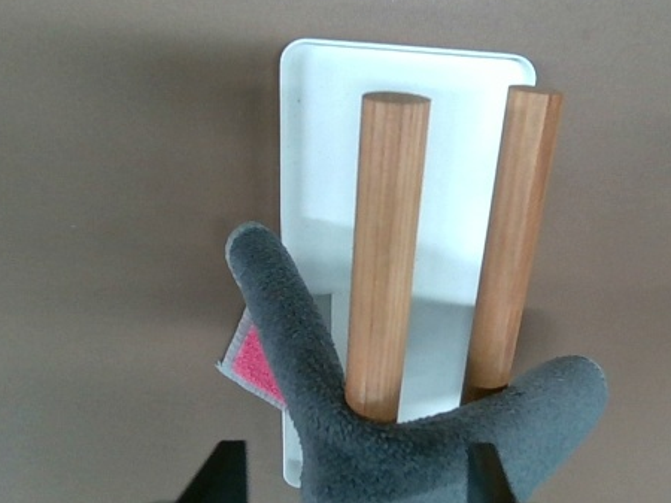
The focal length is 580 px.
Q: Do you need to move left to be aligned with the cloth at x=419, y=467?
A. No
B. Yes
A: A.
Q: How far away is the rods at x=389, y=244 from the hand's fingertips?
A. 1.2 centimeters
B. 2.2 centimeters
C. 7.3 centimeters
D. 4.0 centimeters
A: C.
